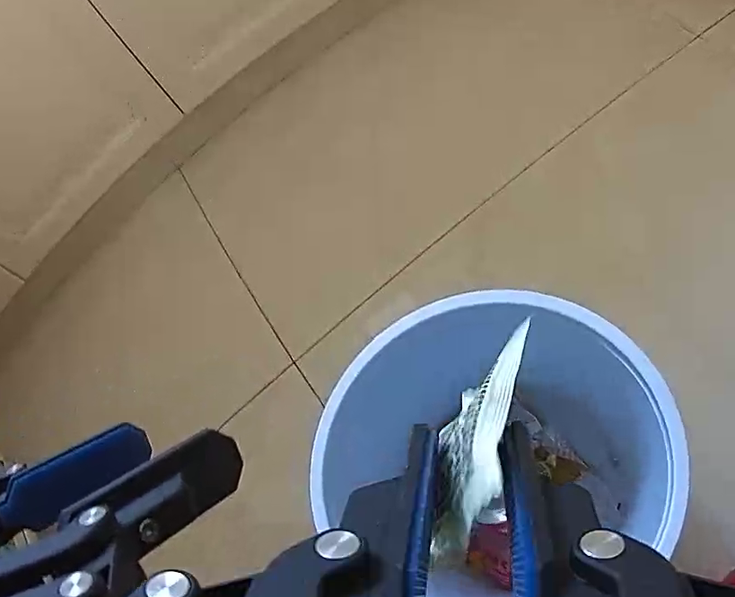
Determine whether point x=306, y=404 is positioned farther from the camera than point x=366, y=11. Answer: No.
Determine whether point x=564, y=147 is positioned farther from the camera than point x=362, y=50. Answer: No.
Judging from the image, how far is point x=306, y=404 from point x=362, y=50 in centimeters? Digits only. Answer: 61.6
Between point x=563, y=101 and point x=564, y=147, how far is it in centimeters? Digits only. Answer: 8.7
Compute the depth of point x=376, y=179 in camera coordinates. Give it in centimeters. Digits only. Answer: 77.9
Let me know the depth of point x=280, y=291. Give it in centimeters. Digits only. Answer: 75.9
